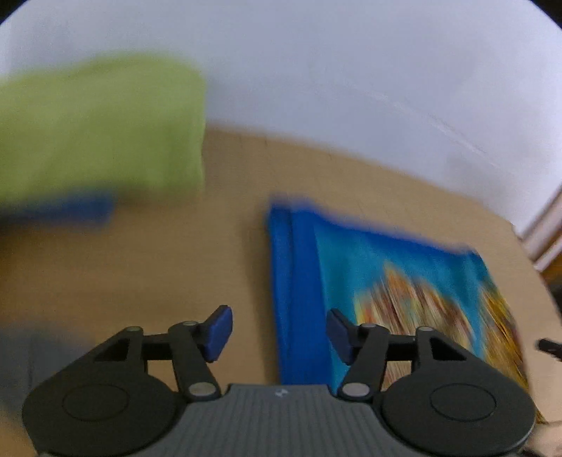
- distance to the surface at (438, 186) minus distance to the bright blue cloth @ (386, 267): 11.8 in
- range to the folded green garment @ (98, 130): 8.2 in
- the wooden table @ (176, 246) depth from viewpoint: 9.6 in
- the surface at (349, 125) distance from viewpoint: 20.0 in
